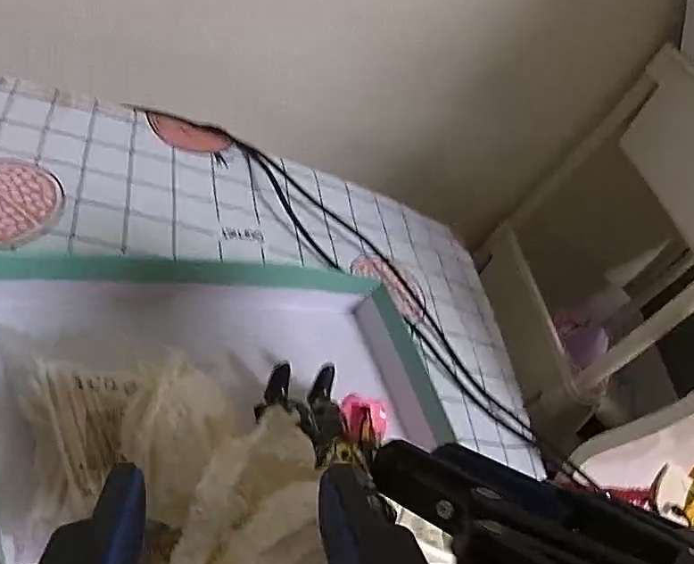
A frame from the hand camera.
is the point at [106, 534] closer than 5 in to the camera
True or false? true
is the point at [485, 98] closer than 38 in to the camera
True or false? true
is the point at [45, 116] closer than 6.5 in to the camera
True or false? false
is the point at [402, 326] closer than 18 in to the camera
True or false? true
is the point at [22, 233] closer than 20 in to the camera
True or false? true
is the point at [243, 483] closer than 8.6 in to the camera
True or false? true
